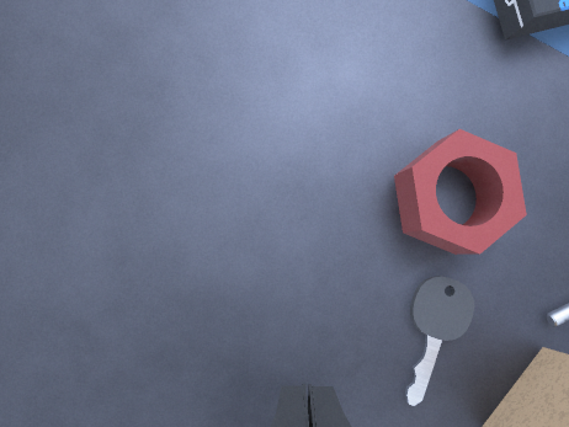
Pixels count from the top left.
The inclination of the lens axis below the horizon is 82°.
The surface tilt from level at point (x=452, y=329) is 0°.
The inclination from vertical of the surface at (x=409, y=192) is 0°.
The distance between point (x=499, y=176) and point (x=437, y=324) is 5.8 centimeters.
